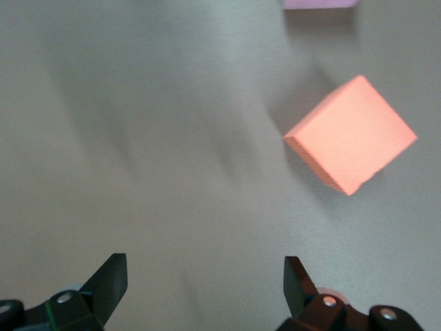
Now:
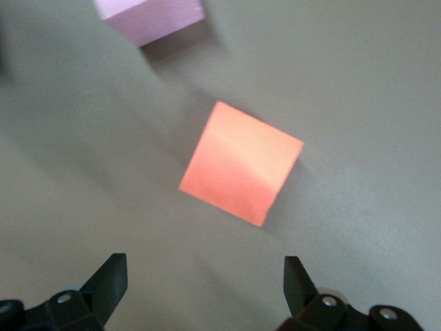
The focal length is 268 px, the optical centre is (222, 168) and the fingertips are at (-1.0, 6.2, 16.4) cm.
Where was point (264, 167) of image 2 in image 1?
[375, 145]
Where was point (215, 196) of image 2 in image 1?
[323, 154]
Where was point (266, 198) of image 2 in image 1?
[365, 173]
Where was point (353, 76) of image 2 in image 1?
out of view
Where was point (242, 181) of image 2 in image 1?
[352, 151]
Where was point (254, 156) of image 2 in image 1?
[371, 133]
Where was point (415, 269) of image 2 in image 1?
out of view
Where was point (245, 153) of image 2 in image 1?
[364, 127]
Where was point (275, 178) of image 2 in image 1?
[380, 158]
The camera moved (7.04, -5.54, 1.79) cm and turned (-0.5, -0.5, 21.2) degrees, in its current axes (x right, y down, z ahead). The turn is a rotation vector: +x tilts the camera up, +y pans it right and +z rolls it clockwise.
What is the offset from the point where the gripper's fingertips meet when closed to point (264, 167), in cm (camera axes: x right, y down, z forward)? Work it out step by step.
Match in image 1: (375, 145)
Lens distortion: small
With the camera's turn undone = (375, 145) rotated by (0.5, 0.5, -21.2) degrees = (359, 88)
Disparity in x = 359 − 264 = 95 px
Pixels from centre = 359 − 222 = 137 px
Depth = (focal length × move right − pixels from centre × move ahead) ÷ disparity = (268 × 7.04 − 137 × 1.79) ÷ 95 = (1886.72 − 245.23) ÷ 95 = 1641.49 ÷ 95 = 17.3 cm
Right of the camera = (x − centre x) × depth ÷ focal length = (264 − 222) × 17.3 ÷ 268 = 2.7 cm
Down from the camera = (y − centre y) × depth ÷ focal length = (167 − 168) × 17.3 ÷ 268 = -0.1 cm
Offset = (right, down, depth) − fingertips = (2.7, -0.1, 17.3) − (-1.0, 6.2, 16.4) = (3.7, -6.3, 0.9) cm
Between the fingers? no
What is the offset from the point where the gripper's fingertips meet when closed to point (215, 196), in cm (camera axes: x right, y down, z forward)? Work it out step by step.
Match in image 1: (323, 154)
Lens distortion: small
With the camera's turn undone = (323, 154) rotated by (0.5, 0.5, -21.2) degrees = (313, 115)
Disparity in x = 313 − 215 = 98 px
Pixels from centre = 313 − 222 = 91 px
Depth = (focal length × move right − pixels from centre × move ahead) ÷ disparity = (268 × 7.04 − 91 × 1.79) ÷ 98 = (1886.72 − 162.89) ÷ 98 = 1723.83 ÷ 98 = 17.6 cm
Right of the camera = (x − centre x) × depth ÷ focal length = (215 − 222) × 17.6 ÷ 268 = -0.5 cm
Down from the camera = (y − centre y) × depth ÷ focal length = (196 − 168) × 17.6 ÷ 268 = 1.8 cm
Offset = (right, down, depth) − fingertips = (-0.5, 1.8, 17.6) − (-1.0, 6.2, 16.4) = (0.5, -4.4, 1.2) cm
Between the fingers? no
